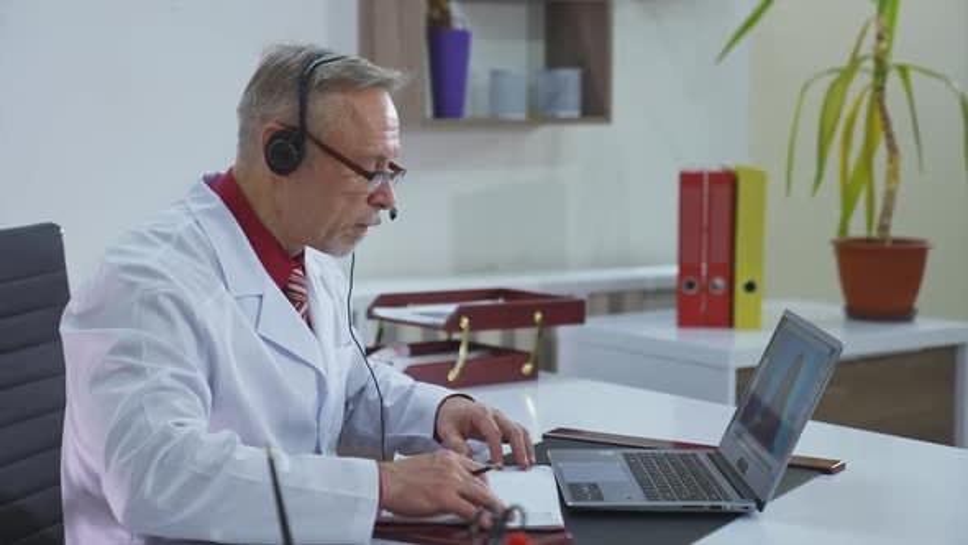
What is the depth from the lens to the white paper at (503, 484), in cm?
140.1
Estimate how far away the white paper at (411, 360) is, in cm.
226.2
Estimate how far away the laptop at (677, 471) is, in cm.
147.4
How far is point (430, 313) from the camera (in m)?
2.281
